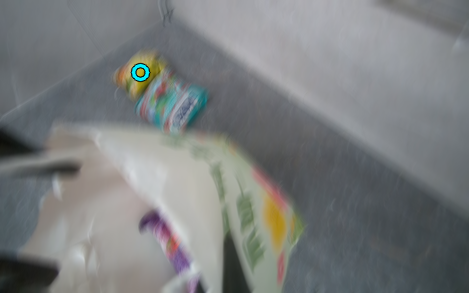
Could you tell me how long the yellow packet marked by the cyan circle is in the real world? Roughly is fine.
Roughly 11 centimeters.
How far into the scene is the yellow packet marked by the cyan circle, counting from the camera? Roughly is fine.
Roughly 42 centimeters.
